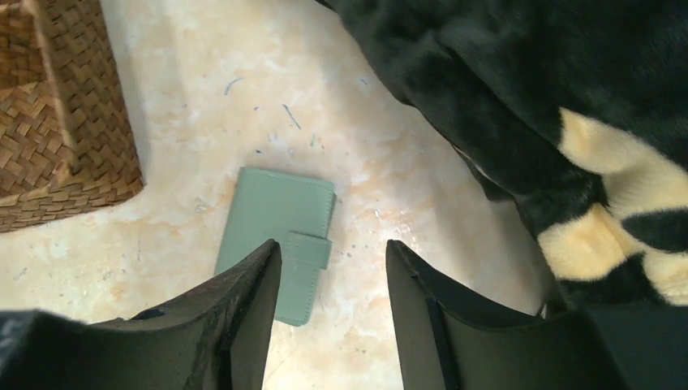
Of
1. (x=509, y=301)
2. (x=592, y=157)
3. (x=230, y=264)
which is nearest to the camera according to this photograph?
(x=592, y=157)

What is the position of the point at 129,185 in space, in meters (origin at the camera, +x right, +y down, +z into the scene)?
(-0.158, -0.009, 0.256)

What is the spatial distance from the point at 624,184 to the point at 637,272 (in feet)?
0.17

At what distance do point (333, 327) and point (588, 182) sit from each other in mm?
198

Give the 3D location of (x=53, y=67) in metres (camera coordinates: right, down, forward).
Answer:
(-0.168, -0.075, 0.200)

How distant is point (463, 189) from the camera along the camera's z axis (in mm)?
289

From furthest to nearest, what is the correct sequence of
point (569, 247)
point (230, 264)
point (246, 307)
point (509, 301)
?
point (509, 301) → point (230, 264) → point (569, 247) → point (246, 307)

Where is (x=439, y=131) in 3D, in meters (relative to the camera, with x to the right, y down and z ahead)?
(0.048, -0.034, 0.178)

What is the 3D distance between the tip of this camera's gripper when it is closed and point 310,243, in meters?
0.11

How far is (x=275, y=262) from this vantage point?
0.13 m

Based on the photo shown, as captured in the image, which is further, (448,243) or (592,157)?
(448,243)

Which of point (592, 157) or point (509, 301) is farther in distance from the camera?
point (509, 301)

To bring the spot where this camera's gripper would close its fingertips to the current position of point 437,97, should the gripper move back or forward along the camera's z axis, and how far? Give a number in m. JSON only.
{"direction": "forward", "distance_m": 0.024}

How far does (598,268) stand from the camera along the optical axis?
6.82 inches

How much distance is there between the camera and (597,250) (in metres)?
0.17

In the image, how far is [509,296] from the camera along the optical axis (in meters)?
0.28

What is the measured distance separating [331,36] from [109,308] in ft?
0.91

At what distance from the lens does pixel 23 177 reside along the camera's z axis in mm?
265

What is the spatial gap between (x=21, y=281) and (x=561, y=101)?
0.37m

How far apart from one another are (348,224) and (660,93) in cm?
19.9

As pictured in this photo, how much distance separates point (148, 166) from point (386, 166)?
18.9 centimetres

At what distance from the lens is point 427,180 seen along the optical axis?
28.8 cm

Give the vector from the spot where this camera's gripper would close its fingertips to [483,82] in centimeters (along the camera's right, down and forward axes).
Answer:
(7.0, -7.5, 1.6)

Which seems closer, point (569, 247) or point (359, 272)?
point (569, 247)

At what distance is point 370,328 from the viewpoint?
0.28m

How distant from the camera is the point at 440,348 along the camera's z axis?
0.232ft

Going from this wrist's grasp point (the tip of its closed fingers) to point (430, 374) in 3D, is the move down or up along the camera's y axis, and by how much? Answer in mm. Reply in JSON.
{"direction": "down", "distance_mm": 20}
